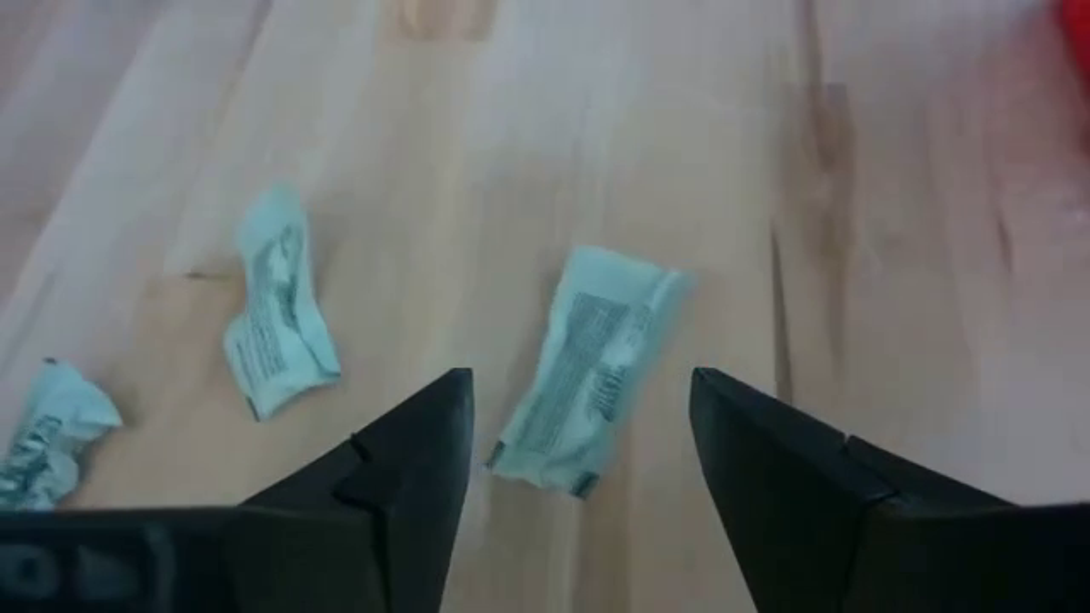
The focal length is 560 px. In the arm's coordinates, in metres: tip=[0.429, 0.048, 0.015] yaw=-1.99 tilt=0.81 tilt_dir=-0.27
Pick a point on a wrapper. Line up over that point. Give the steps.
Wrapper: at (590, 368)
Spot straight below the gripper: (601, 421)
Gap right in the image: about -0.001 m
Gap up in the image: about 0.012 m
Image right, in the arm's axes = (cos(yaw), sin(yaw)) = (cos(-1.99), sin(-1.99)) = (-0.407, -0.913)
Image up, in the arm's axes = (-sin(yaw), cos(yaw)) = (0.913, -0.407)
Move = gap right * image right + gap up * image up = -0.001 * (-0.407, -0.913) + 0.012 * (0.913, -0.407) = (0.011, -0.004) m
Target = tip + move = (0.429, 0.048) + (0.011, -0.004) = (0.440, 0.044) m
Length of the move = sqrt(0.011^2 + (-0.004)^2) = 0.012 m
Lined up before moving (within 0.02 m)? 0.012 < 0.02, so yes
